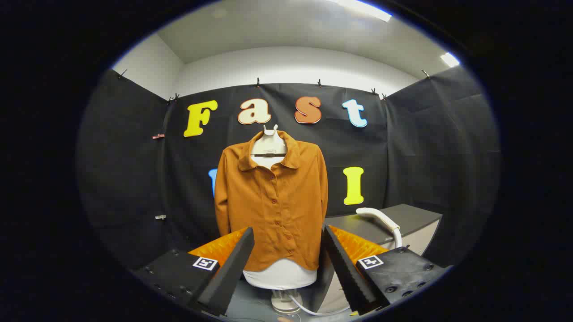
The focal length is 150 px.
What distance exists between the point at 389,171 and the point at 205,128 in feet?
4.826

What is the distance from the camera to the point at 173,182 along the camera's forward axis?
0.836 meters

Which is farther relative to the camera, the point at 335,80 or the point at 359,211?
the point at 335,80

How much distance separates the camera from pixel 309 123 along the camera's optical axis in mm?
987

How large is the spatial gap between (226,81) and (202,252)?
1355 mm

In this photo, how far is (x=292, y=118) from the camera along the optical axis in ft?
3.195

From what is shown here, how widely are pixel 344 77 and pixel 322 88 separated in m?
0.373

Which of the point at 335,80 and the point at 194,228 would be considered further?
the point at 335,80

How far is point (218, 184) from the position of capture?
498mm

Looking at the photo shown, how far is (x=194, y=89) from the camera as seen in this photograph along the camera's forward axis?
3.015 ft

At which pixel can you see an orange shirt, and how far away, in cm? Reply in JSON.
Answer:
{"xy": [273, 201], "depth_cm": 50.4}

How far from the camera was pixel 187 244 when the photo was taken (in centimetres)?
82.5

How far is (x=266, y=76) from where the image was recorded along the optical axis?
997mm

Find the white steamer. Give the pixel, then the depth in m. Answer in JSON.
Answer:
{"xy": [380, 218], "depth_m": 0.454}

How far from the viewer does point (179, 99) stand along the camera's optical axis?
2.825ft

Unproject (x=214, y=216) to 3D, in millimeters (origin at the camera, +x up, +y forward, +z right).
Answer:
(-398, 878, -527)

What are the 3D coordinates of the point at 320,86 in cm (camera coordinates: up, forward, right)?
(76.0, 101.4, 25.4)

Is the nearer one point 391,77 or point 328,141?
point 328,141

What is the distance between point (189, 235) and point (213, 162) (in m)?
0.724
